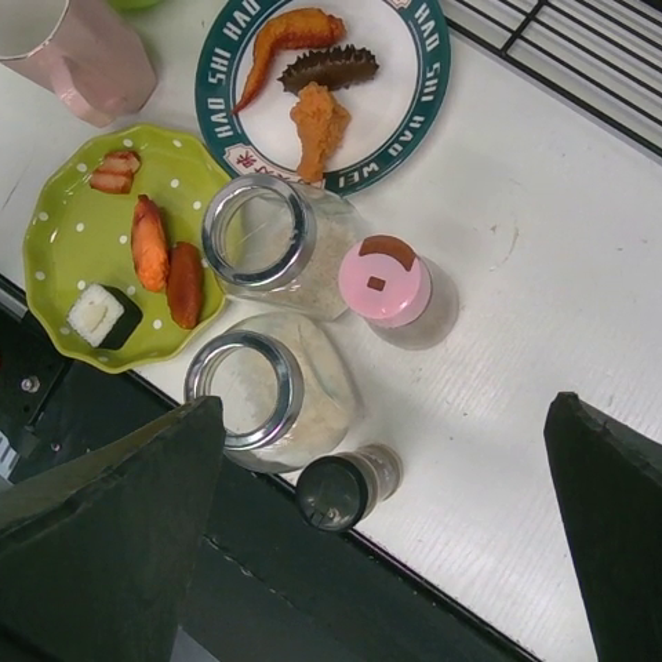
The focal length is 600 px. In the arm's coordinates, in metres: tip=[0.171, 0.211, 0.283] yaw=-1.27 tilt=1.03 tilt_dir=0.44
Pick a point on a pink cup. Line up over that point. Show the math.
Pink cup: at (66, 48)
Going straight down, the gripper lands at: (479, 413)
Error right in the picture ≈ -0.262 m
Error up in the picture ≈ 0.246 m
Picture right, in the arm's axes = (cos(yaw), sin(yaw)) = (cos(-1.27), sin(-1.27)) = (0.296, -0.955)
Picture up, in the arm's axes = (-sin(yaw), cos(yaw)) = (0.955, 0.296)
Move = error right × picture right + error up × picture up = -0.262 × (0.296, -0.955) + 0.246 × (0.955, 0.296) = (0.157, 0.323) m
Goal = tip + move = (0.171, 0.211) + (0.157, 0.323) = (0.328, 0.534) m
Length of the move = √(0.157² + 0.323²) = 0.359 m
Lined up already (within 0.02 m)? 0.359 ≥ 0.02, so no
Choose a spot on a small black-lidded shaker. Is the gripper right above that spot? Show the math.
Small black-lidded shaker: at (342, 486)
Going straight down, the gripper lands at: (479, 413)
Error right in the picture ≈ -0.064 m
Error up in the picture ≈ -0.039 m
Picture right, in the arm's axes = (cos(yaw), sin(yaw)) = (cos(-1.27), sin(-1.27)) = (0.296, -0.955)
Picture up, in the arm's axes = (-sin(yaw), cos(yaw)) = (0.955, 0.296)
Move = error right × picture right + error up × picture up = -0.064 × (0.296, -0.955) + (-0.039) × (0.955, 0.296) = (-0.056, 0.050) m
Goal = tip + move = (0.171, 0.211) + (-0.056, 0.050) = (0.115, 0.261) m
Length of the move = √((-0.056)² + 0.050²) = 0.075 m
Lined up (within 0.02 m)? 0.075 ≥ 0.02, so no
